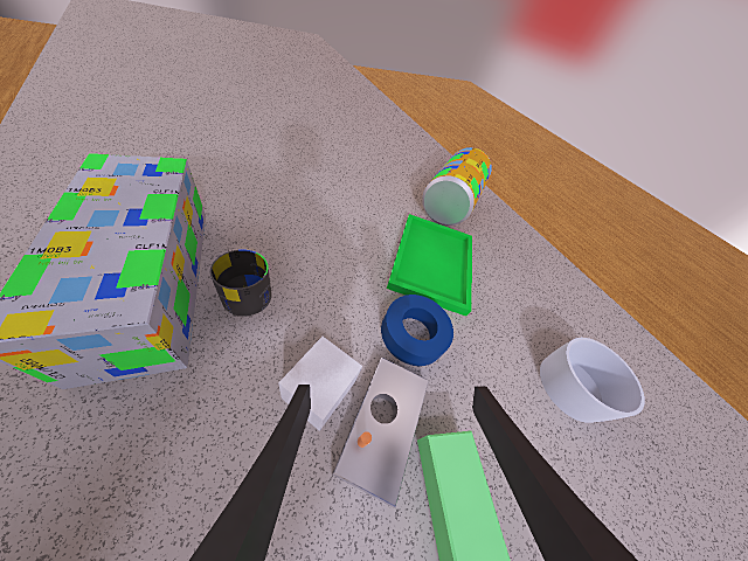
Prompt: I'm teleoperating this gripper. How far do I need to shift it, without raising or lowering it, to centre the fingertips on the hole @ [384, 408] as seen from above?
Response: 1.7 cm

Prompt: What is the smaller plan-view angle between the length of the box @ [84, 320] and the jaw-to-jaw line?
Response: 73 degrees

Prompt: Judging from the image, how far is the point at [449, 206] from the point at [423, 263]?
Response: 9.0 cm

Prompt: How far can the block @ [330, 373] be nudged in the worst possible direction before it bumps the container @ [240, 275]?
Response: 6.3 cm

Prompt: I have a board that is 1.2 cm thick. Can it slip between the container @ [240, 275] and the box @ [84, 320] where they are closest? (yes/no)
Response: Yes

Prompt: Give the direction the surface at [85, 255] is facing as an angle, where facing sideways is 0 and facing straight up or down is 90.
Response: 90 degrees

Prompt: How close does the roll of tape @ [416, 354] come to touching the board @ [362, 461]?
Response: 1.0 cm

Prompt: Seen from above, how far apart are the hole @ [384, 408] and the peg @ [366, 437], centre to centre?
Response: 2.6 cm

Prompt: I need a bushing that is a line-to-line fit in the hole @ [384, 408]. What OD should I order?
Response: 2.0 cm

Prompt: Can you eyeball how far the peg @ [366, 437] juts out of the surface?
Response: 1.5 cm

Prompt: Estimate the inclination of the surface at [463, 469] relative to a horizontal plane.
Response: 0 degrees

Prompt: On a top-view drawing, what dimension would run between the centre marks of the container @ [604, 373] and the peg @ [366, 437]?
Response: 20.2 cm

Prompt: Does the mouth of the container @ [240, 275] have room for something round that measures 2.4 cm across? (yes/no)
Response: Yes

